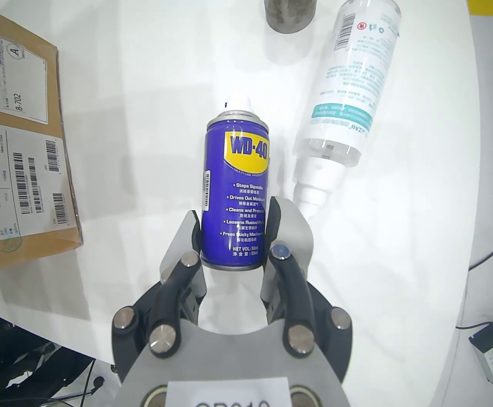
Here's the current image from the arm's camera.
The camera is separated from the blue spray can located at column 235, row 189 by 0.108 metres.
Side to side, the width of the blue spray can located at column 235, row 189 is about 0.039 metres.
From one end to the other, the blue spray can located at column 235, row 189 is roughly 0.090 metres.
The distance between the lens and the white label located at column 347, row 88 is 0.102 metres.
